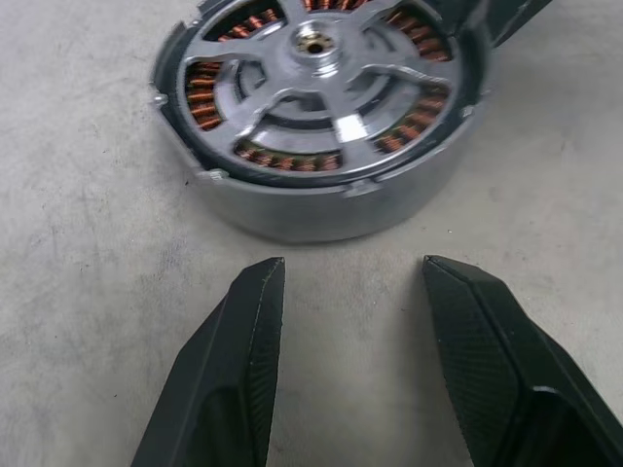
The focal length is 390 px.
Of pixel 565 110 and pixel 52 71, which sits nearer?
pixel 565 110

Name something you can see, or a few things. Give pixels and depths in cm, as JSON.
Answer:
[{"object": "spoked rotor", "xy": [317, 89], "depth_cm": 9.6}]

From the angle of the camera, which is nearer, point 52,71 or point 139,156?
point 139,156

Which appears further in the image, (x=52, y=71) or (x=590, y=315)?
(x=52, y=71)

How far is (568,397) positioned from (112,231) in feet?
0.397

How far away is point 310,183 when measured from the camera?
87 mm

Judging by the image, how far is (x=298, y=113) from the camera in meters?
0.096

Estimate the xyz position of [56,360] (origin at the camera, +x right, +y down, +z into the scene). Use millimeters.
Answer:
(-69, 34, 103)

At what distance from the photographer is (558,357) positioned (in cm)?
6.2

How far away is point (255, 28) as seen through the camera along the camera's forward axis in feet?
0.367

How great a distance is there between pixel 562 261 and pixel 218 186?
90 mm

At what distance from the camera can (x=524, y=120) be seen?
12.1cm

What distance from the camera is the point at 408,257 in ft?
0.342

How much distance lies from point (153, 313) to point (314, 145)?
64 mm

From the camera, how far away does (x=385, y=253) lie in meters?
0.105

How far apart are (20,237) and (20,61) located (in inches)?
3.64

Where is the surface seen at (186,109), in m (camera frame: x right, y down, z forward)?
(-0.033, -0.034, 0.101)

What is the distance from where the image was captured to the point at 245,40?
0.106m
